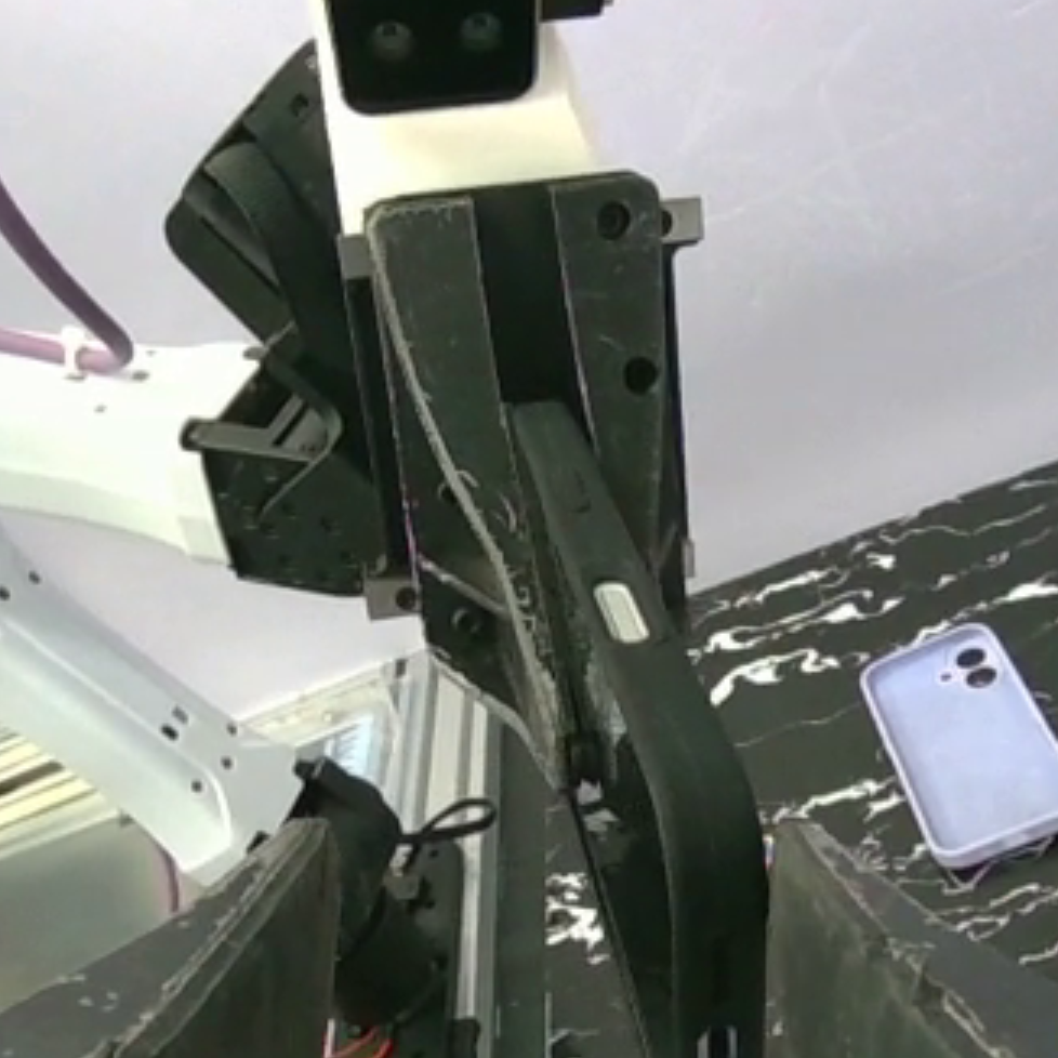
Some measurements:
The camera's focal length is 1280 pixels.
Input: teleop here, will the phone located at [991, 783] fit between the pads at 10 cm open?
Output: yep
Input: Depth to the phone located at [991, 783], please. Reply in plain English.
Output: The phone located at [991, 783] lies at roughly 61.7 cm from the camera.
